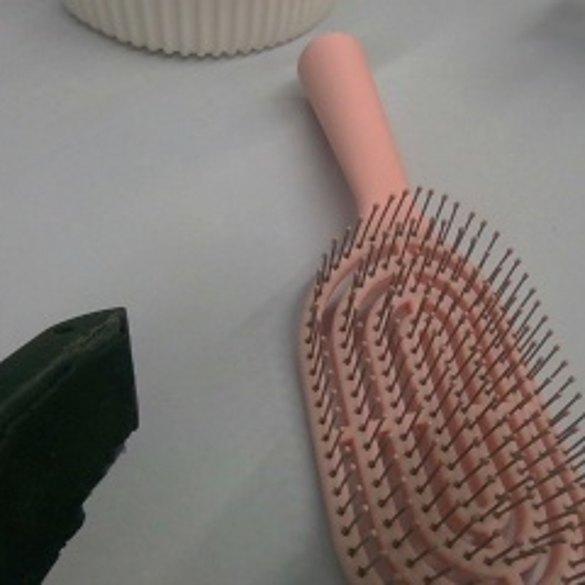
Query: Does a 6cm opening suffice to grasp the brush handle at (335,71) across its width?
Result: Yes.
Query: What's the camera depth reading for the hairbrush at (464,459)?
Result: Estimated at 14.2cm.
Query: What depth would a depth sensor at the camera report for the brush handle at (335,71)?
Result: I'd say 21.2cm.
